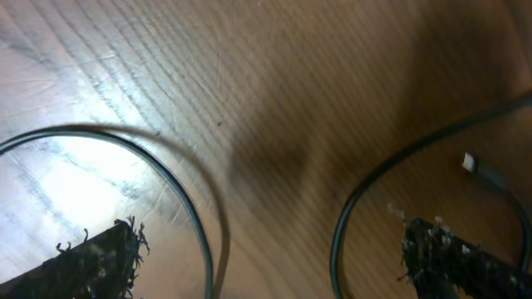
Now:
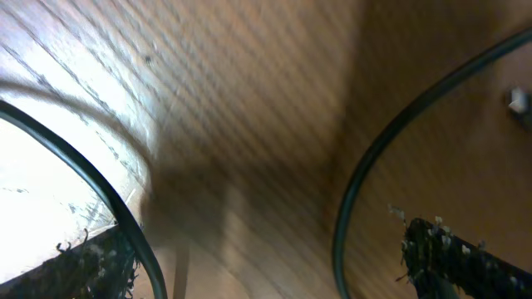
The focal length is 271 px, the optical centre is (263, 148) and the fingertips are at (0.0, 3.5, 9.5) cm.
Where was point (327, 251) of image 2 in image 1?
[329, 249]
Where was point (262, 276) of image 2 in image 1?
[279, 276]
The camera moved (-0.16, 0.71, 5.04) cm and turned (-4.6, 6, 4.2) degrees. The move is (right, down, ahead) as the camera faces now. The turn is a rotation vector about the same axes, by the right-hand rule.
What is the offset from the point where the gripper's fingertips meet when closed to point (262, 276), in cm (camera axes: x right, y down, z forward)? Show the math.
Match in image 1: (279, 276)
Lens distortion: small
With the camera's turn undone = (279, 276) rotated by (4.6, -6, -4.2) degrees = (259, 250)
Shift in y = 250 - 276 = -26 px
Pixels from centre = 250 - 148 = 102 px
Depth = (focal length · move down - pixels from centre · move ahead) / shift = (271 · 0.71 - 102 · 5.04) / (-26) = (192.41 - 514.08) / (-26) = -321.67 / (-26) = 12.4 cm
Right of the camera ≈ -0.1 cm
Down from the camera ≈ 6.0 cm
From the fingertips = (right, down, depth) - fingertips = (-0.1, 6.0, 12.4) - (0.0, 3.5, 9.5) = (-0.1, 2.5, 2.9) cm
Would the fingertips close on that exact spot? no
